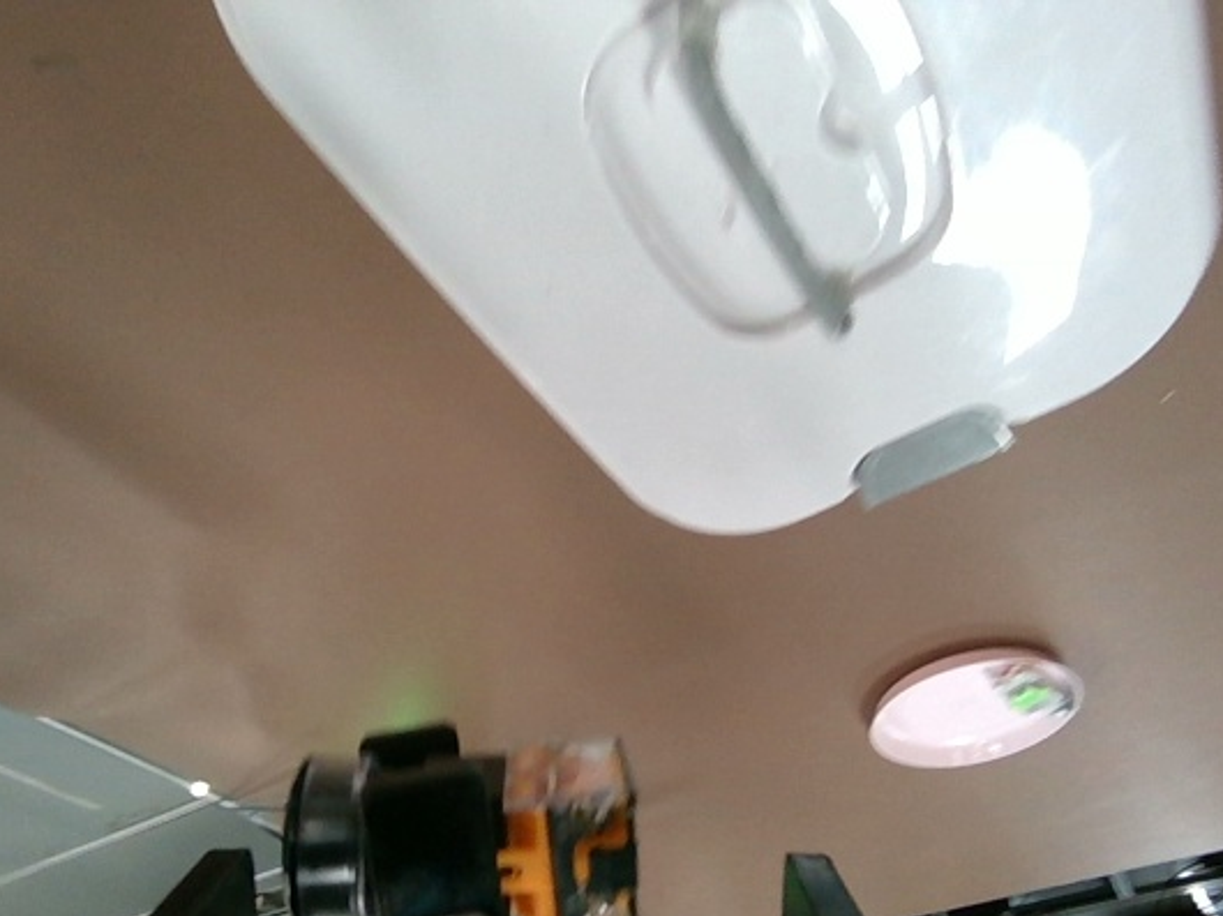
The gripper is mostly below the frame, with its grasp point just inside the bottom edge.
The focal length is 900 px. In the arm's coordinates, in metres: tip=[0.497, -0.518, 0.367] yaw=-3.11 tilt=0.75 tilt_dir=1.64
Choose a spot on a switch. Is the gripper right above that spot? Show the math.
Switch: pixel (573, 838)
Going straight down, the gripper lands at: (518, 901)
Error right in the picture ≈ 0.010 m
Error up in the picture ≈ 0.026 m
Picture right, in the arm's axes = (cos(yaw), sin(yaw)) = (cos(-3.11), sin(-3.11)) = (-1.000, -0.032)
Picture up, in the arm's axes = (-sin(yaw), cos(yaw)) = (0.032, -1.000)
Move = error right × picture right + error up × picture up = 0.010 × (-1.000, -0.032) + 0.026 × (0.032, -1.000) = (-0.009, -0.026) m
Target = tip + move = (0.497, -0.518) + (-0.009, -0.026) = (0.488, -0.544) m
Distance to move = √((-0.009)² + (-0.026)²) = 0.028 m
Lined up (within 0.02 m)? 0.028 ≥ 0.02, so no
